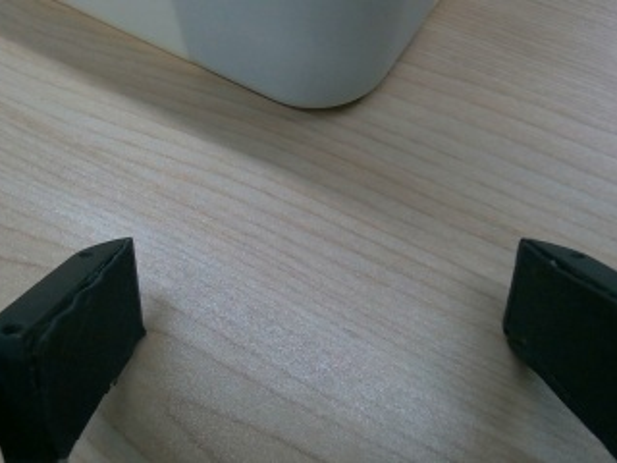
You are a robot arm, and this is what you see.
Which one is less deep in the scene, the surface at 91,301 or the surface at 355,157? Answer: It looks like the surface at 91,301 is nearer.
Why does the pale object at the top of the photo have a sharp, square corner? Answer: It doesn't; its visible corner is rounded.
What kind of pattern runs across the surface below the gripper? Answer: Wood grain lines
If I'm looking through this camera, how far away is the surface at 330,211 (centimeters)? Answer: 11.3cm, roughly.
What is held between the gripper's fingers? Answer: Nothing
